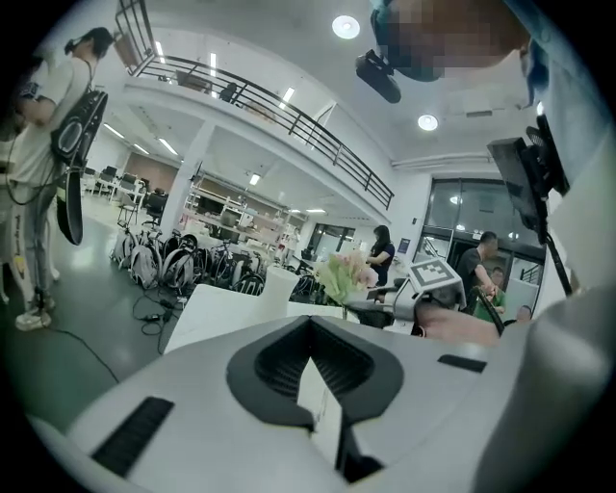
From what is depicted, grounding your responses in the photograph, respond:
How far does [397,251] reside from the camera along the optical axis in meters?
3.85

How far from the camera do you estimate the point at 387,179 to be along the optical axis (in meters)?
4.27

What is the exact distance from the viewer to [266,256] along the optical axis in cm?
280.8

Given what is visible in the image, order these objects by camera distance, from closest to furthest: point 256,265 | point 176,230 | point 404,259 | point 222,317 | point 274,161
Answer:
1. point 222,317
2. point 176,230
3. point 256,265
4. point 274,161
5. point 404,259

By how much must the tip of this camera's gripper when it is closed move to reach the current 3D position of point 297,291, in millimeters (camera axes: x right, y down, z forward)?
(-184, 765, 2454)

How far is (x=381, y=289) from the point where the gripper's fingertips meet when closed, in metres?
0.15

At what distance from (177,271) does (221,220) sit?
1412mm

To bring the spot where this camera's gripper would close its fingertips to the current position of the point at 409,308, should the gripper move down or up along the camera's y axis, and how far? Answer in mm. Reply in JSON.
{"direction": "down", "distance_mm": 23}

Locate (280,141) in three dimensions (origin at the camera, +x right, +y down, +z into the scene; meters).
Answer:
(-0.507, -1.977, 2.360)

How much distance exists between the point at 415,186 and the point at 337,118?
3074 mm

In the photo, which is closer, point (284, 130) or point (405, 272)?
point (284, 130)

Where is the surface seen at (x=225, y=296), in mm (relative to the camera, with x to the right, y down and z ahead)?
(-284, 174, 452)

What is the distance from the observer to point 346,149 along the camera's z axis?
323.6 cm

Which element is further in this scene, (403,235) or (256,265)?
(403,235)

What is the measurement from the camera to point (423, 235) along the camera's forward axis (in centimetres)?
354.8

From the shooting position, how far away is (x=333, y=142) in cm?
316.6

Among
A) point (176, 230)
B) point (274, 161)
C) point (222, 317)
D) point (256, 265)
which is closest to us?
point (222, 317)

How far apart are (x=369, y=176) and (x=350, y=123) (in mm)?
1624

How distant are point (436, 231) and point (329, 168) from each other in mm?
3334

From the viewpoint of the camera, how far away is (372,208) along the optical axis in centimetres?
384.7

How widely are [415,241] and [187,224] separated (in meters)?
5.46

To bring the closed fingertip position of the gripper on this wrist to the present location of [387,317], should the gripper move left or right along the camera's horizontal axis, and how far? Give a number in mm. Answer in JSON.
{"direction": "right", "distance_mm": 114}

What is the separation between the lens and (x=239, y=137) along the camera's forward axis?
213.2cm

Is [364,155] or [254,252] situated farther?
[364,155]

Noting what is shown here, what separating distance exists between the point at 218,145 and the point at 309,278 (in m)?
3.61

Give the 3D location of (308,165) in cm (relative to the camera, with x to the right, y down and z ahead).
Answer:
(1.7, -166.8, 276.0)

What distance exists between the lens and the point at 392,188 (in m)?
4.44
